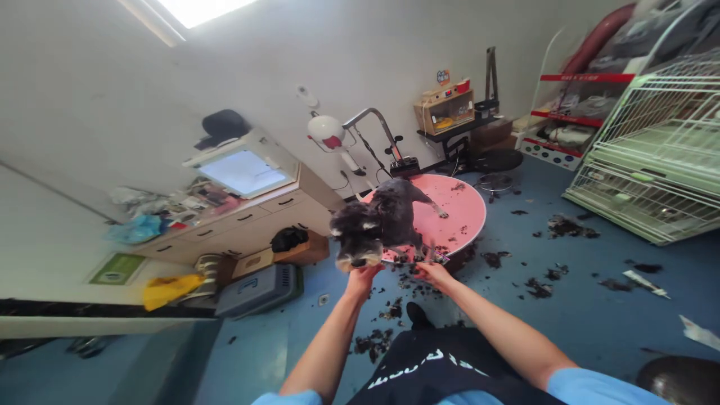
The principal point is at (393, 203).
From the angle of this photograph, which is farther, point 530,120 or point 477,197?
point 530,120

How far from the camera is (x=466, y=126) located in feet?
5.096

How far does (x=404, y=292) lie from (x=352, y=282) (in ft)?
3.804

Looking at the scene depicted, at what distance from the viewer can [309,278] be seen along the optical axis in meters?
1.792

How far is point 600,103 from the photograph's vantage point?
1.203m

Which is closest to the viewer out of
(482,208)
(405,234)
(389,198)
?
(405,234)

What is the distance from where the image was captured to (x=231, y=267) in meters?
2.054

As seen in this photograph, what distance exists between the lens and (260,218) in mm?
1645

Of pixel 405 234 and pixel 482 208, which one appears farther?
pixel 482 208

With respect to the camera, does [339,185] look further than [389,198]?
Yes

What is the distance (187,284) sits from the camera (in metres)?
1.911

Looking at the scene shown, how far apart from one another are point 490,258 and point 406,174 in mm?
1059

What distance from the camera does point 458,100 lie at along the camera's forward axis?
140.4 cm

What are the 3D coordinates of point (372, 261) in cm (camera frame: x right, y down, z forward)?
(-4.0, 14.8, 34.2)

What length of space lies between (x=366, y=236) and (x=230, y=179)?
2077mm

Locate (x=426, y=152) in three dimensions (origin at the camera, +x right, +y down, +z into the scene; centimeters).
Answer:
(35.9, -73.4, 192.2)

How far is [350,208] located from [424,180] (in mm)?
774

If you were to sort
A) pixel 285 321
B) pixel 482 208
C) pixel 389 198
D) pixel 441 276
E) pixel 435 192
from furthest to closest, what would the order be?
pixel 285 321, pixel 435 192, pixel 482 208, pixel 389 198, pixel 441 276

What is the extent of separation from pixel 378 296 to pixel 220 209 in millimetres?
1723

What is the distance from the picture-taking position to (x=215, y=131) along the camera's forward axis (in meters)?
1.290

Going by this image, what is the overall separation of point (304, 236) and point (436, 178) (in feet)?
4.848

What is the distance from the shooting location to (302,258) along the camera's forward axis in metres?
1.820

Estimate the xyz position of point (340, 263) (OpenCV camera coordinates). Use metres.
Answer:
(-0.101, 0.151, 0.342)
